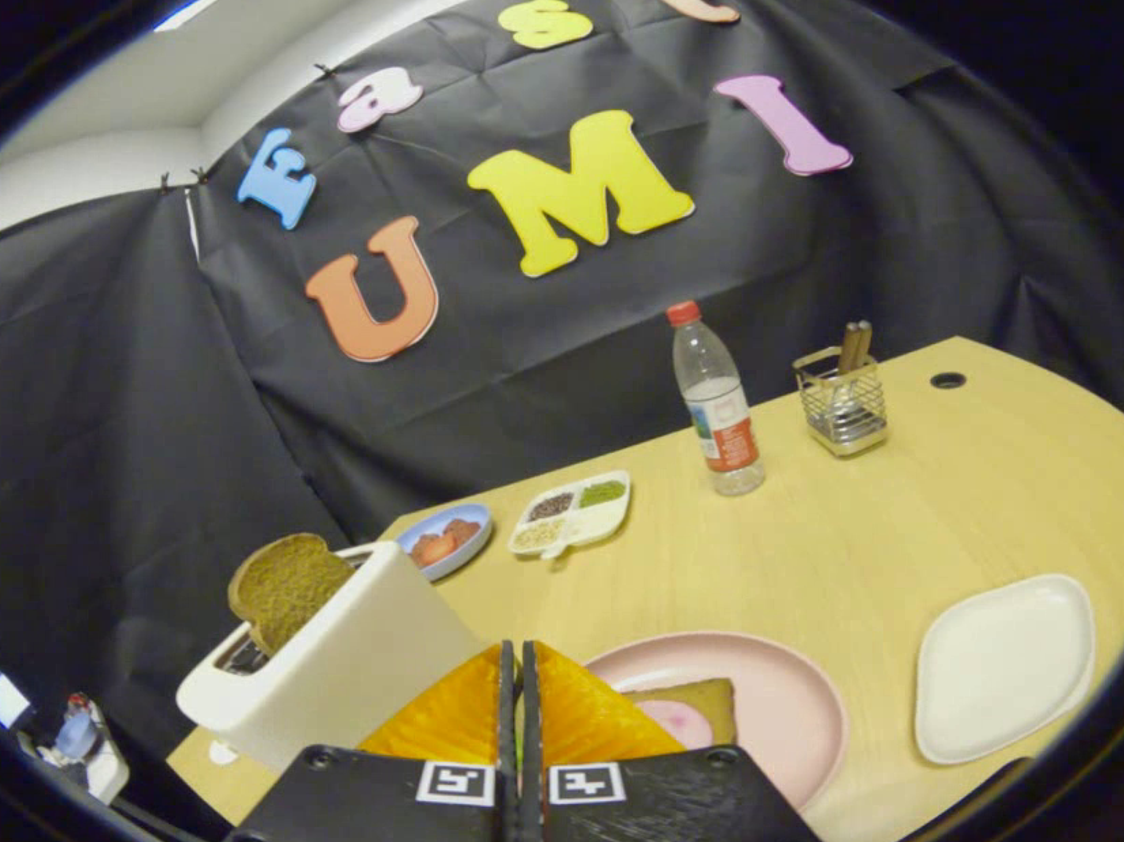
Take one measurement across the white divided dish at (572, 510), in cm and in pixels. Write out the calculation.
Actual size ≈ 17.1 cm
Opposite edges: (510, 538), (631, 495)
Size in pixels = sqrt((631 - 510)^2 + (538 - 495)^2) = 128 px
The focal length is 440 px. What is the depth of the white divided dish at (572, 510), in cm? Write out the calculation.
Distance = focal length * actual size / size in pixels = 440 * 17.1 / 128 = 58.8 cm
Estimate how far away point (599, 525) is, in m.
0.512
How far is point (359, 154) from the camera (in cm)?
71.9
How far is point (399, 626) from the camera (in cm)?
25.5
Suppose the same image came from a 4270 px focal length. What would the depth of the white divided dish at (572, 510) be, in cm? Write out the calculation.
Distance = focal length * actual size / size in pixels = 4270 * 17.1 / 128 = 570.4 cm
